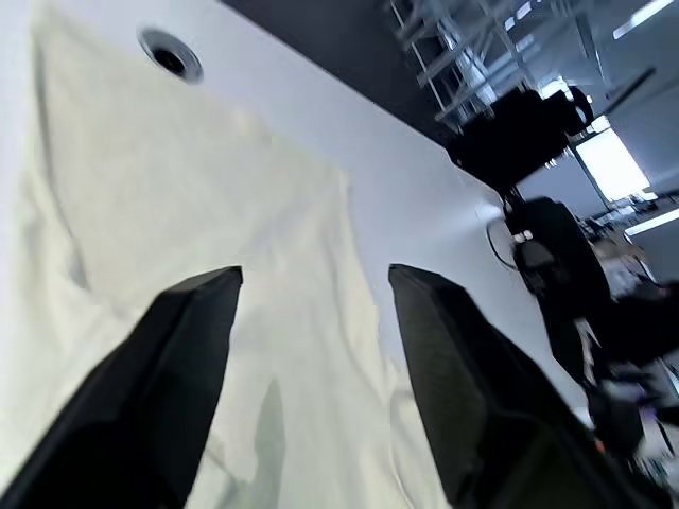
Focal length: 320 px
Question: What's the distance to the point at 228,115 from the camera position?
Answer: 316 millimetres

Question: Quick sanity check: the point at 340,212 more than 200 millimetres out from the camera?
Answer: yes

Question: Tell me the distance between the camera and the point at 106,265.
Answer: 191 millimetres

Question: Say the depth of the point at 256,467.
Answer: 199 millimetres

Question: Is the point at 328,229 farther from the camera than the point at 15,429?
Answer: yes

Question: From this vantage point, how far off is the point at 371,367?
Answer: 303 millimetres

